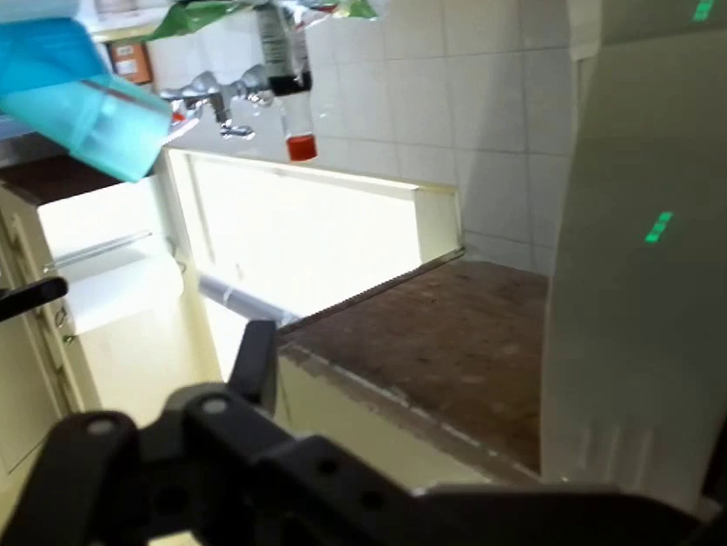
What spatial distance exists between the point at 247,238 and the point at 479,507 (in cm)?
142.8

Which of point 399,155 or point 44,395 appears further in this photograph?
point 44,395

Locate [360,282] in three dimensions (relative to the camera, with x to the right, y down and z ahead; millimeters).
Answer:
(-6, 18, 1163)

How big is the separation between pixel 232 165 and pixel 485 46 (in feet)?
2.710

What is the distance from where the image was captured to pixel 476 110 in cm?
75.0

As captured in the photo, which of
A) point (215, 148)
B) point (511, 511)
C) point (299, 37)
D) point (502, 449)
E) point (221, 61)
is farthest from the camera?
point (215, 148)

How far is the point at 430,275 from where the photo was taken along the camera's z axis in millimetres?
797

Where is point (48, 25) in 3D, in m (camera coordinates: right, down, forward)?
(-0.253, -0.198, 0.497)

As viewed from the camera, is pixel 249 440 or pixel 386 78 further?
pixel 386 78

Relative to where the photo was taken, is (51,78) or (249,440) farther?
(51,78)

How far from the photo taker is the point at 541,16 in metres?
0.642

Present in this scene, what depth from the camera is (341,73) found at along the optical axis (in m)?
0.915

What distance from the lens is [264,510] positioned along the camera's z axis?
9.4 cm

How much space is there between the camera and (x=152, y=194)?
1666 millimetres

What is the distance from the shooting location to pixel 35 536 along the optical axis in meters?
0.081

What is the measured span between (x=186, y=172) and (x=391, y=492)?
1.593m

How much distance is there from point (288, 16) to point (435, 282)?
35.8 centimetres

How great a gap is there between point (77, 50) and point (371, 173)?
1.633 ft

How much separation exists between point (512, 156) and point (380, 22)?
255mm

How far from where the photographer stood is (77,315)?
1.498m

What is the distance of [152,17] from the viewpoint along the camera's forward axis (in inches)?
26.12

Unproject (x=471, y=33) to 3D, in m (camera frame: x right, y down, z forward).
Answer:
(0.118, -0.266, 0.714)

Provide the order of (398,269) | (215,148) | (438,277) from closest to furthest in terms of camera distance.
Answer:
(438,277) < (398,269) < (215,148)
